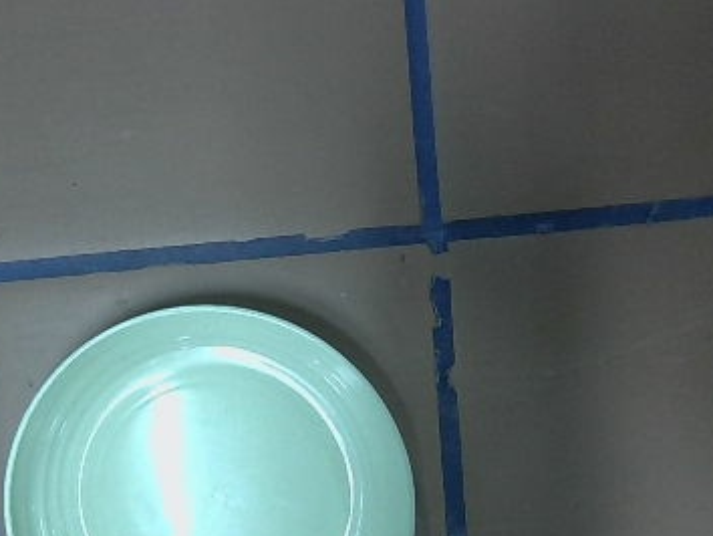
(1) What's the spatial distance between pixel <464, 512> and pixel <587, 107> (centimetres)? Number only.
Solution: 21.1
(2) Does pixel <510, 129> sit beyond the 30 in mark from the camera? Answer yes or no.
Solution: No
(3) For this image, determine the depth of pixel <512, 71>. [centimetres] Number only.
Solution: 46.9
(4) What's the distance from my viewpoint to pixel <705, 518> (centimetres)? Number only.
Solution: 48.5
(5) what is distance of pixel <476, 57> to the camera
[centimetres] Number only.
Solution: 46.8
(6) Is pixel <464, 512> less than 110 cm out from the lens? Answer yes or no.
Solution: Yes
